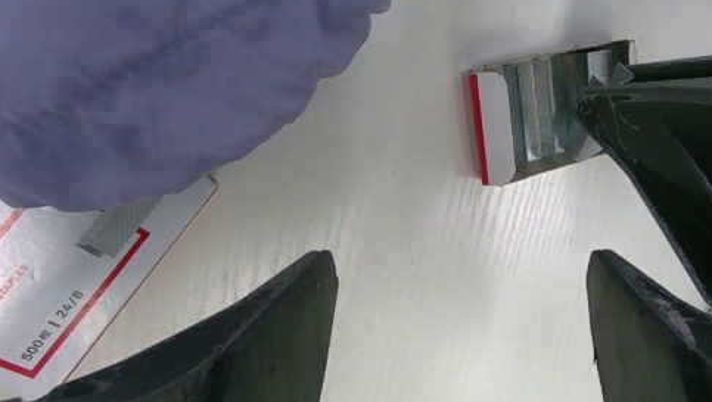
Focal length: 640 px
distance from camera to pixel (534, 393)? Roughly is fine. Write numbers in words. Twenty-five centimetres.
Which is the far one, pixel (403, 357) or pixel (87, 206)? Pixel (403, 357).
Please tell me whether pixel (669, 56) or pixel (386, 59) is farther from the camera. Pixel (669, 56).
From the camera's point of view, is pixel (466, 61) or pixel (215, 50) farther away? Pixel (466, 61).
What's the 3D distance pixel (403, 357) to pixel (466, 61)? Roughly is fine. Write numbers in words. Ten centimetres.
